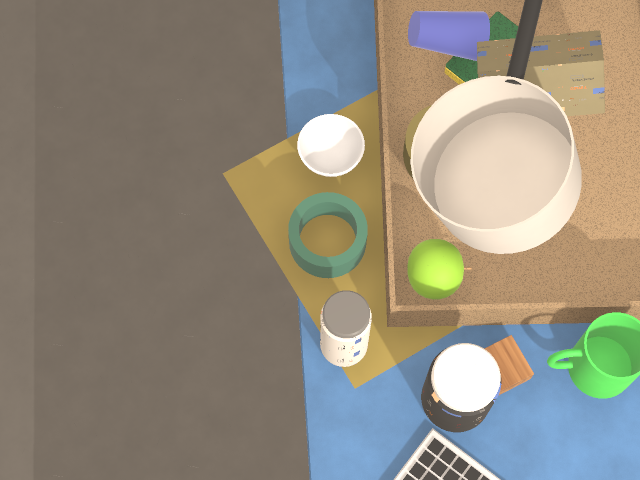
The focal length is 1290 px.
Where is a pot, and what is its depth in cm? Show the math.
Pixel: (499, 157)
Edges: (411, 151), (566, 116)
Size in pixels = √((566 - 411)² + (151 - 116)²) = 159 px
Physical size ≈ 19.4 cm
Depth = focal length · physical size / size in pixels = 1290 · 19.4 / 159 = 157.4 cm
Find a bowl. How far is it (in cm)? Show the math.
Pixel: (331, 145)
Edges: (308, 122), (353, 167)
Size in pixels = √((353 - 308)² + (167 - 122)²) = 64 px
Physical size ≈ 8.7 cm
Depth = focal length · physical size / size in pixels = 1290 · 8.7 / 64 = 175.4 cm
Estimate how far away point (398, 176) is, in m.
1.75
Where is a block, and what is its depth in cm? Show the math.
Pixel: (510, 363)
Edges: (496, 342), (517, 385)
Size in pixels = √((517 - 496)² + (385 - 342)²) = 48 px
Physical size ≈ 6.1 cm
Depth = focal length · physical size / size in pixels = 1290 · 6.1 / 48 = 163.9 cm
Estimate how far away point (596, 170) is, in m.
1.76
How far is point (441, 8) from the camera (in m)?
1.84
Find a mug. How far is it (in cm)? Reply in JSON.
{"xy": [607, 353], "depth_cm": 167.3}
